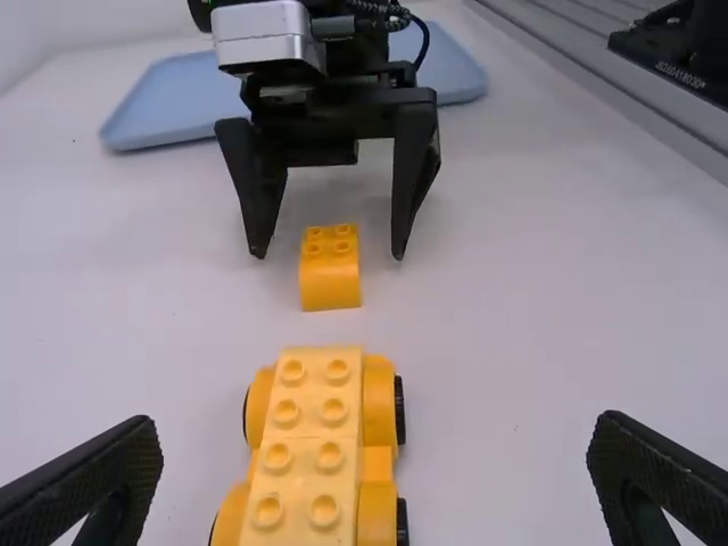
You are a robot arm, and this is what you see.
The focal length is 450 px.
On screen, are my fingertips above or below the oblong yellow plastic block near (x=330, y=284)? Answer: below
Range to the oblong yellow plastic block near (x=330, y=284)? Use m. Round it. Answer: 0.23
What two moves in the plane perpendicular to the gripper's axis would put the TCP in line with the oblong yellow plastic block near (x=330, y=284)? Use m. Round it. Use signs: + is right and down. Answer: [-0.02, 0.03]
